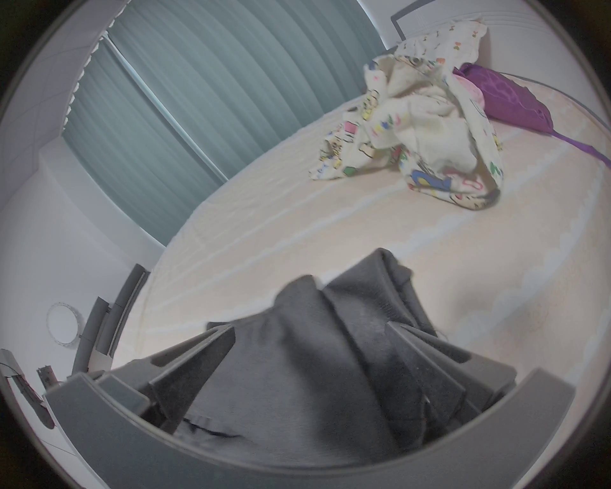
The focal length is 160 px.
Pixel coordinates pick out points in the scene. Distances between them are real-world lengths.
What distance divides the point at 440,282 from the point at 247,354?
0.154 m

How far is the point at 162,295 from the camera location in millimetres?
400

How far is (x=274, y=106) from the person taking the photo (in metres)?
1.064

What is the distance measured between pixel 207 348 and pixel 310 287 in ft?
0.297

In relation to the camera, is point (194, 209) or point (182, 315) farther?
point (194, 209)

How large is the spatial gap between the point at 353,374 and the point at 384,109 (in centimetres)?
20.9

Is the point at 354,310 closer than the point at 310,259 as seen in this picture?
Yes

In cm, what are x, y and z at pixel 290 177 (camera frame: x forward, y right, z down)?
(37.0, -3.4, -15.9)

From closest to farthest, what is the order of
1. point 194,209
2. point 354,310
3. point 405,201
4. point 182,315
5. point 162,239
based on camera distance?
point 354,310
point 405,201
point 182,315
point 194,209
point 162,239

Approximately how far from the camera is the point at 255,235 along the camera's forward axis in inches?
10.73

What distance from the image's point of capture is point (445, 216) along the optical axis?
0.377ft

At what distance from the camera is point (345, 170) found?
0.220 metres

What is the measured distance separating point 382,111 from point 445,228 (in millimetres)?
118

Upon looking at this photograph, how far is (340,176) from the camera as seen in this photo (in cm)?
23.6

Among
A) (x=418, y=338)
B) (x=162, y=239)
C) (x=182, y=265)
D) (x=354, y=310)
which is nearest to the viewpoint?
(x=418, y=338)

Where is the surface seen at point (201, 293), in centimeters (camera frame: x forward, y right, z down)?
(25.8, -18.4, 8.6)

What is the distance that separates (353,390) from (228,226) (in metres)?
0.409

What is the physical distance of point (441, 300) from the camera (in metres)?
0.085

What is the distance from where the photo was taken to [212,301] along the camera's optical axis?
8.75 inches

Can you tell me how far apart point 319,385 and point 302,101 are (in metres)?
1.553

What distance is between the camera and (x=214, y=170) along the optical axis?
4.520 feet

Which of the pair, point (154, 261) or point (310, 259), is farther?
point (154, 261)

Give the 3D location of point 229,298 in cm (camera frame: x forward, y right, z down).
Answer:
(20.4, -10.1, 7.2)
